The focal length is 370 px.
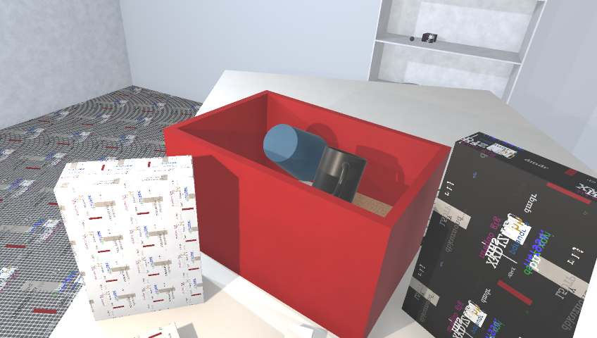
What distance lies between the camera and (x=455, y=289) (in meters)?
0.493

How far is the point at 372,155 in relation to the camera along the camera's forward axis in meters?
0.674

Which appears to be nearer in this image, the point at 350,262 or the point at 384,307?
the point at 350,262

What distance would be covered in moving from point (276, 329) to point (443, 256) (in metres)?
0.258

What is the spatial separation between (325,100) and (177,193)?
997 mm

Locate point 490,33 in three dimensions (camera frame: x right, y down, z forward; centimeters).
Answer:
(113.7, -80.3, 220.0)

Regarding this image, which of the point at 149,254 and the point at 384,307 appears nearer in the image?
the point at 149,254

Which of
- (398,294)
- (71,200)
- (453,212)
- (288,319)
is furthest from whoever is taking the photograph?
(398,294)

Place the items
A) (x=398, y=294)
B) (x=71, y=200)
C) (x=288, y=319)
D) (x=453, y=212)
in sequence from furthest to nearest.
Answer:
(x=398, y=294)
(x=288, y=319)
(x=453, y=212)
(x=71, y=200)

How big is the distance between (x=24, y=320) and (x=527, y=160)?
1.846 meters

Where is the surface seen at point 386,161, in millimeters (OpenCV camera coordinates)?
(156, -13, 662)

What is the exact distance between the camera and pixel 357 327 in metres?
0.505

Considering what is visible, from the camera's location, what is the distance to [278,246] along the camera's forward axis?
20.97 inches

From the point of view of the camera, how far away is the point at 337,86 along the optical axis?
5.007 feet

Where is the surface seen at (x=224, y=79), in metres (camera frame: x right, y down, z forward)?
(-0.297, -0.359, 1.497)

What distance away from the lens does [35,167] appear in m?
2.441

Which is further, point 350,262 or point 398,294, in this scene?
point 398,294

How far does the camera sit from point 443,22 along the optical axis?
2276 mm

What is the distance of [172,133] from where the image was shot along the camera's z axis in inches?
22.51

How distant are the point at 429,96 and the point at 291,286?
1190 mm

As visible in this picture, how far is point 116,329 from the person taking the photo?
0.521m

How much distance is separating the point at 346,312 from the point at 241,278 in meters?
0.194

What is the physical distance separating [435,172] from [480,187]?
0.116 meters
